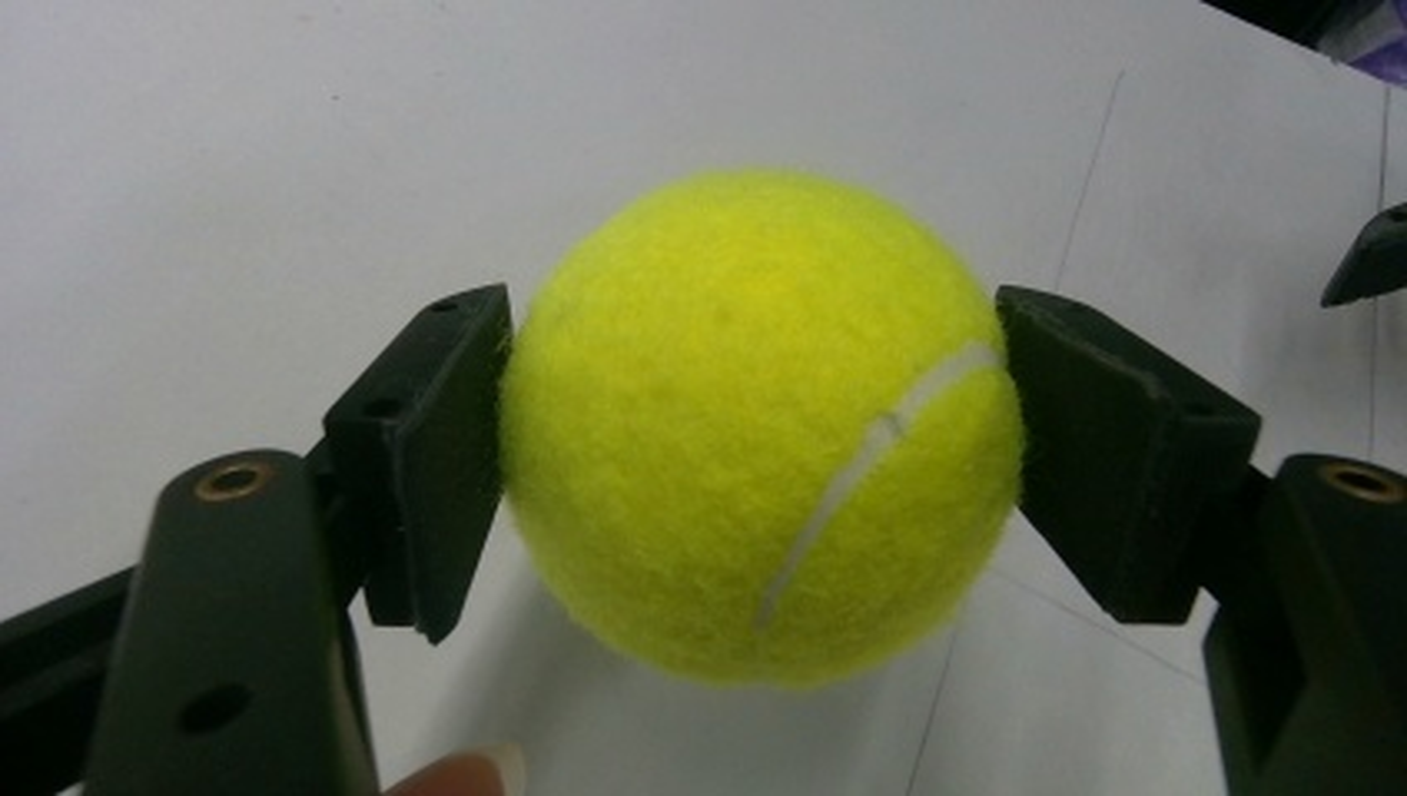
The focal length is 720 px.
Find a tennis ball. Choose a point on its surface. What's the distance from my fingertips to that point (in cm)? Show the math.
Where the fingertips would meet: at (735, 367), depth ~ 10.8 cm
Tennis ball: at (764, 416), depth ~ 7.9 cm
Ahead = object depth - fingertip depth = 7.9 - 10.8 = -2.9 cm
Right of the fingertips ~ 0.2 cm
Down from the fingertips ~ 0.7 cm
Straight-line distance = sqrt(ahead**2 + right**2 + down**2) = sqrt((-2.9)**2 + 0.2**2 + 0.7**2) = 3.0 cm
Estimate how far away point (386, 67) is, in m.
0.19
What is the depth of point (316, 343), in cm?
15.2
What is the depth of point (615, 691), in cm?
13.3
